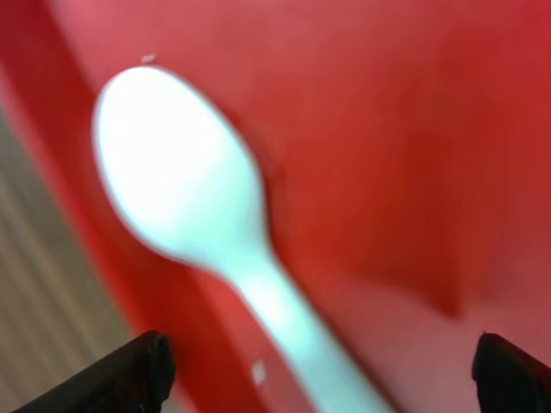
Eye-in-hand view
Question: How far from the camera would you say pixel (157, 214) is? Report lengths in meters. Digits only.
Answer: 0.108

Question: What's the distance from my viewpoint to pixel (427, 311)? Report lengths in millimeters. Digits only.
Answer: 106

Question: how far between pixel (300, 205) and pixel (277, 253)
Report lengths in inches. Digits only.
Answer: 0.6

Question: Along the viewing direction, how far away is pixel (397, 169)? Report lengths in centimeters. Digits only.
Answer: 9.9

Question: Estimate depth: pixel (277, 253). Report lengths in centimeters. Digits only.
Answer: 11.0

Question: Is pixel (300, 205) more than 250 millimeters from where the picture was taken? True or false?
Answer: false

